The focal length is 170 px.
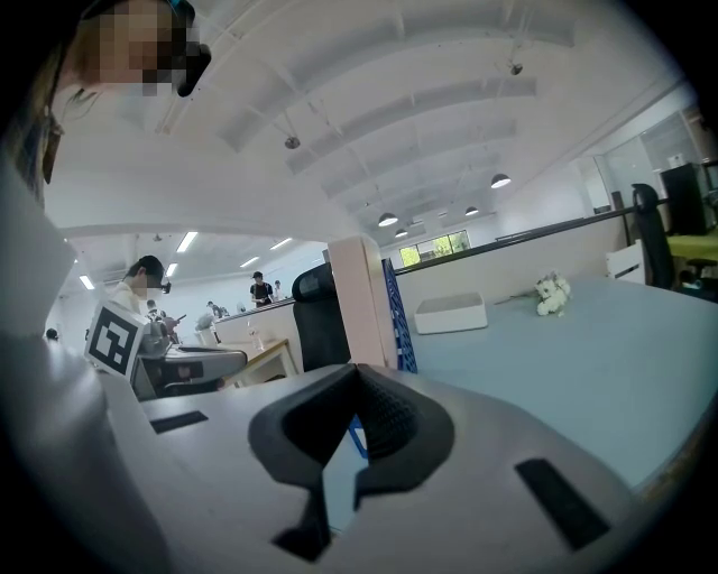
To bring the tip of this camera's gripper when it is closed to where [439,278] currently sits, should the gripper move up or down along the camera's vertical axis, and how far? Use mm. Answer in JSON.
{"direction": "up", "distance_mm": 74}

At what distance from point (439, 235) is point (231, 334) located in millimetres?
6026

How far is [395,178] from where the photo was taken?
385.6 cm

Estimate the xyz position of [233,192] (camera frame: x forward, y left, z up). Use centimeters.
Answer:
(197.6, 184.9, 133.8)

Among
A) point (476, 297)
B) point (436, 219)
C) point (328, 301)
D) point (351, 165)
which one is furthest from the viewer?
point (436, 219)

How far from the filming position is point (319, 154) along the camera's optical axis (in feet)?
8.830

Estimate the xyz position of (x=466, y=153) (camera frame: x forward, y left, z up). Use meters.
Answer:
(2.965, -2.464, 3.021)

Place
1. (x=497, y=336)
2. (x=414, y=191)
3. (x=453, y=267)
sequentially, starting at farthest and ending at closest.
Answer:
1. (x=414, y=191)
2. (x=453, y=267)
3. (x=497, y=336)

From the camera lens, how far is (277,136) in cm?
197.9

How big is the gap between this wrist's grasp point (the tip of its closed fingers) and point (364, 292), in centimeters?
8.5

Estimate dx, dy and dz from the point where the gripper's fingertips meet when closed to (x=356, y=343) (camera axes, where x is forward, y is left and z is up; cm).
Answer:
(7.4, -0.3, -1.4)

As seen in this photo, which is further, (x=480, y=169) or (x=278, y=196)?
(x=480, y=169)

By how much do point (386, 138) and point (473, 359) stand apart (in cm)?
378.9

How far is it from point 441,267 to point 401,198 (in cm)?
464.6

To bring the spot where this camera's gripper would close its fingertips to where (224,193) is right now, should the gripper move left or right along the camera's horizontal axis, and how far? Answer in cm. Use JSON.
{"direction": "left", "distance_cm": 189.2}

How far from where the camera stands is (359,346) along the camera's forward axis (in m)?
0.180

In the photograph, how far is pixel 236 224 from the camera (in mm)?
2048

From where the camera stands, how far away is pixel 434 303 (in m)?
0.694

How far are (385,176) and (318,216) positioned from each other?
193.0cm

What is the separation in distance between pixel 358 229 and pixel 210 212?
4.413m

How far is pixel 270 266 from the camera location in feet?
18.268

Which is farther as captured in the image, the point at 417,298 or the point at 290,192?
the point at 290,192

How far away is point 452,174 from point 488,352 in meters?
5.010

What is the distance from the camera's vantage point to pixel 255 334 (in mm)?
1006

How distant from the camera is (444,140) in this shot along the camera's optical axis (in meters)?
2.700

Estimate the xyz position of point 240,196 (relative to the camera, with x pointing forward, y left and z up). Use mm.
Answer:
(2083, 1794, 1304)

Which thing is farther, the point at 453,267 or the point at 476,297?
the point at 453,267
